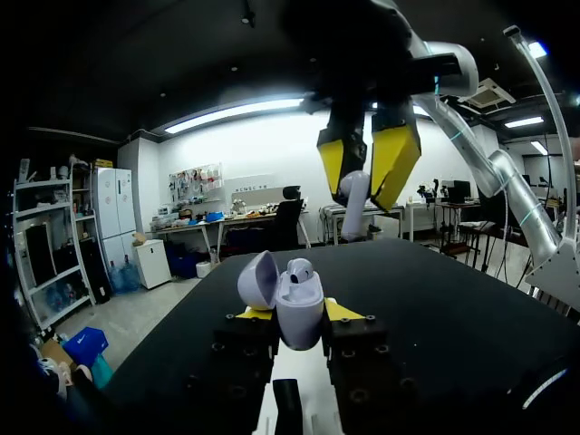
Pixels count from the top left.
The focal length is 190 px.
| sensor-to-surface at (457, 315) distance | 0.7 ft |
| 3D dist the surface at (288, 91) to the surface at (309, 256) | 9.1 ft |
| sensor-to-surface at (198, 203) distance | 9.9 ft |
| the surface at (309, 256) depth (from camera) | 2.0 ft |
